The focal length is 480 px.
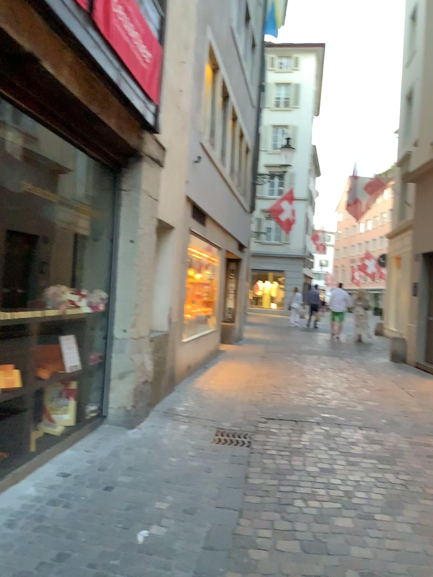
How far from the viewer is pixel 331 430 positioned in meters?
4.93

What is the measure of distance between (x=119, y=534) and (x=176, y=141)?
365 centimetres

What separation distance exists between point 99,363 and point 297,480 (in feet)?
6.60

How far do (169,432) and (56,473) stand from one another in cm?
134

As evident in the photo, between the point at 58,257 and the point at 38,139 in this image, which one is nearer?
the point at 38,139

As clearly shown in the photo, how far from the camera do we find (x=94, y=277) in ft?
15.1

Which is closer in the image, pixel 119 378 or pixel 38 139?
pixel 38 139

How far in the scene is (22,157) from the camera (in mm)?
3891

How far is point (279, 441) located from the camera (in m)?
4.51

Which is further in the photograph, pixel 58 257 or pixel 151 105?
pixel 58 257

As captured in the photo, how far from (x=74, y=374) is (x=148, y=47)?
110 inches

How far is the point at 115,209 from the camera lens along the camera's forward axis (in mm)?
4602

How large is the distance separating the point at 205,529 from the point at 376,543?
96 centimetres

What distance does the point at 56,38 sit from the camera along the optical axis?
114 inches

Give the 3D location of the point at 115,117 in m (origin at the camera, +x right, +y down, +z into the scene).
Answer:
(-0.76, -1.25, 3.64)

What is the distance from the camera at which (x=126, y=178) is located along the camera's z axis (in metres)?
4.57

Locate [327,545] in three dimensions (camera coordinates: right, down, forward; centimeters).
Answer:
(61, 145, 265)

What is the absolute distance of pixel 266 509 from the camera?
10.0 ft

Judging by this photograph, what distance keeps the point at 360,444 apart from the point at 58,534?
2939mm

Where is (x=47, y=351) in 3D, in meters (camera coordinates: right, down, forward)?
(-1.41, 0.58, 4.05)

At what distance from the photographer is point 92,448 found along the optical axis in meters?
3.88
